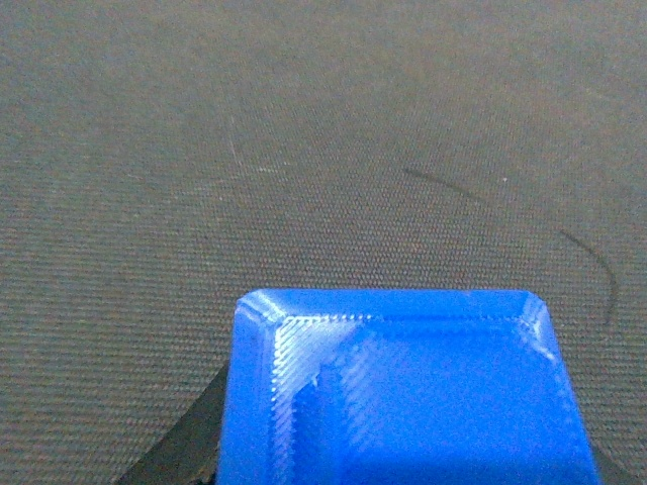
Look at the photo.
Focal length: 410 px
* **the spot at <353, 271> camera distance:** 5.8 inches
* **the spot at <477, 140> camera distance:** 7.7 inches
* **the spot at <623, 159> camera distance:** 7.8 inches
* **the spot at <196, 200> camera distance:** 6.4 inches
